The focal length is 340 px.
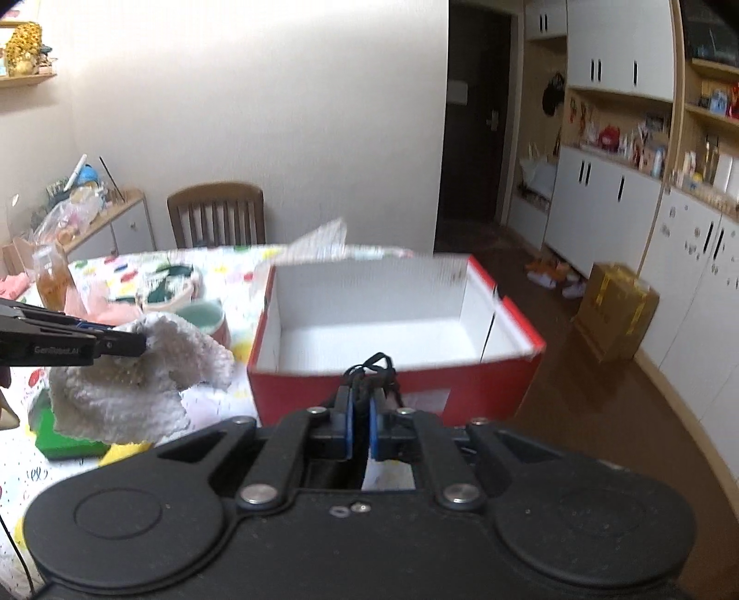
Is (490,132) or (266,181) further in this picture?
(490,132)

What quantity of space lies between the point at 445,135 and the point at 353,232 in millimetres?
1826

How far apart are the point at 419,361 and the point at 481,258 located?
222.7 centimetres

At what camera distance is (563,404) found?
1276mm

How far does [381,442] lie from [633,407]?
175.4 centimetres

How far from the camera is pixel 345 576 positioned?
3.7cm

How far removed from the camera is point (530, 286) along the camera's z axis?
2129 mm

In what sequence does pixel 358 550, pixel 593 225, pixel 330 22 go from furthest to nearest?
1. pixel 593 225
2. pixel 330 22
3. pixel 358 550

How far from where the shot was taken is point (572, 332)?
1703 mm

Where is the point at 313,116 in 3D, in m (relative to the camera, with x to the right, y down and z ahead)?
(-0.187, -0.756, 1.145)

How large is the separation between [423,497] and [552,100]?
328.6 cm

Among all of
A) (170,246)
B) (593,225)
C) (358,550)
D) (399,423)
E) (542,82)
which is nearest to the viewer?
(358,550)

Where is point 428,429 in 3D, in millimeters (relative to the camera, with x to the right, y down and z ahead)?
(18, 30, 86)

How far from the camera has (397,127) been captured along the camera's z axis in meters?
1.198

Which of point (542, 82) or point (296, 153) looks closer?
point (296, 153)

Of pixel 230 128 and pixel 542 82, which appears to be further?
pixel 542 82

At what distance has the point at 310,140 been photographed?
1197 mm

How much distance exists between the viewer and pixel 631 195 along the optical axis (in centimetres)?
139.7

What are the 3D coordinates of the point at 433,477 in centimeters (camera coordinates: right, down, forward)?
(1.4, 3.2, 6.1)

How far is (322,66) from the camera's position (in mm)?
1036

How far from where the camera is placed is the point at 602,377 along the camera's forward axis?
1.394 m

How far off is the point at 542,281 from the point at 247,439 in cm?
244.6

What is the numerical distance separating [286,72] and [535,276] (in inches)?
78.60
